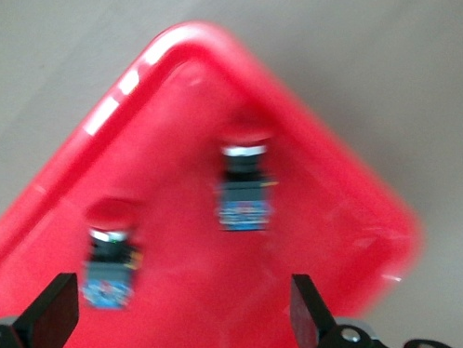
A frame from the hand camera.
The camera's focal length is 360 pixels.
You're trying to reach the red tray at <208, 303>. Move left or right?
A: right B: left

A

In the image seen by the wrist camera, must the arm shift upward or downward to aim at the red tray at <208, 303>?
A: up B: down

B

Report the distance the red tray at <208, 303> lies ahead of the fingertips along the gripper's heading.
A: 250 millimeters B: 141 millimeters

B

